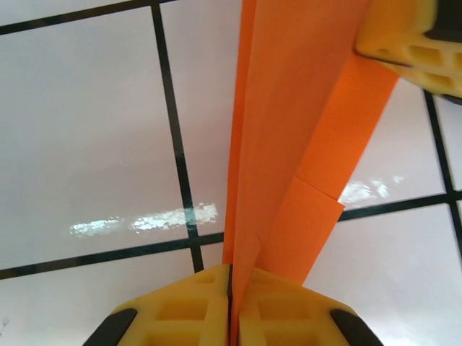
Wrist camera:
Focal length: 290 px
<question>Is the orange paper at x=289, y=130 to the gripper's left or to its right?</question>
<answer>Right</answer>
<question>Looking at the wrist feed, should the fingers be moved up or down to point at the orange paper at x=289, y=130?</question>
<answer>Up</answer>
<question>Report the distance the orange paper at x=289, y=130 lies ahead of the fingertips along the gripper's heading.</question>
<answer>Approximately 1.5 cm</answer>
